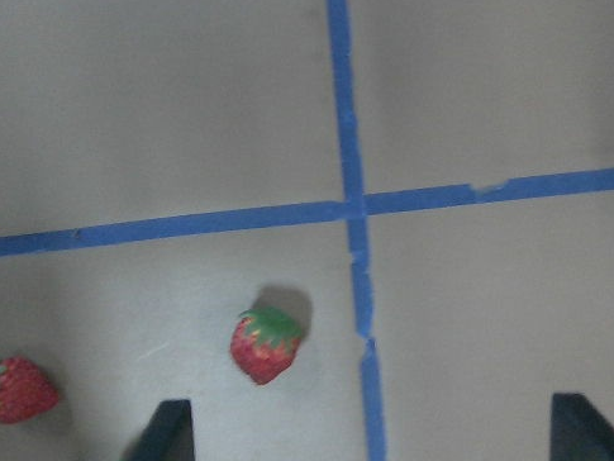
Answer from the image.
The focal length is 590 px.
the small red strawberry at [15, 393] left-right relation to gripper: Left.
distance from camera to the small red strawberry at [15, 393]: 276mm.
